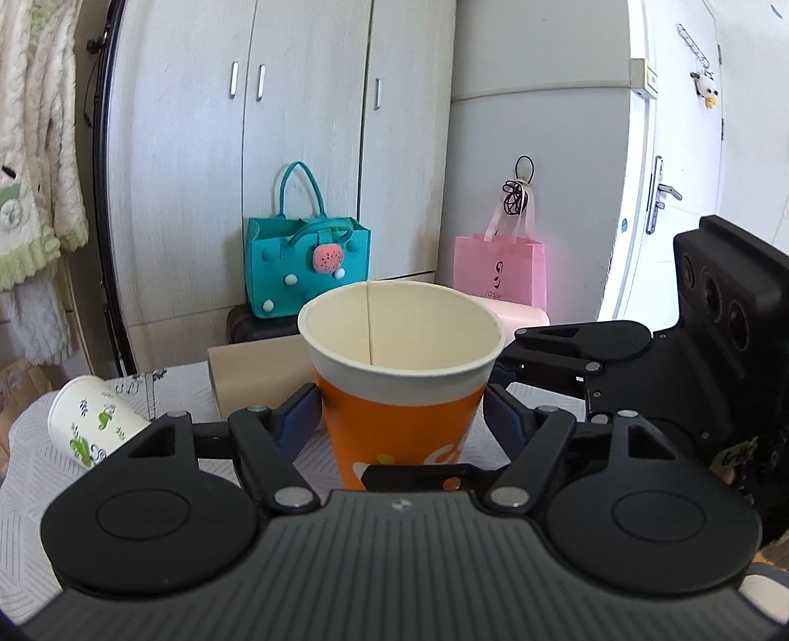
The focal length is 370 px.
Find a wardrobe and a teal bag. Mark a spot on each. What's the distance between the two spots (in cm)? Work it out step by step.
Wardrobe: pixel (295, 147), depth ≈ 88.5 cm
Teal bag: pixel (308, 266), depth ≈ 81.2 cm
Gap in the image plane ≈ 33.7 cm
Depth gap = 88.5 − 81.2 = 7.3 cm
Distance = √(gap in the image plane² + depth gap²) = √(33.7² + 7.3²) = 34.5 cm
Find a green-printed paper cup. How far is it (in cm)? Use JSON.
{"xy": [93, 423], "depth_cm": 16.0}
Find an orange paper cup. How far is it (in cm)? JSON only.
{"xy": [402, 394], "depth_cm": 11.7}
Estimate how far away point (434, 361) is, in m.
0.182
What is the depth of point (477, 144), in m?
1.119
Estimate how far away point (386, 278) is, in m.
1.226
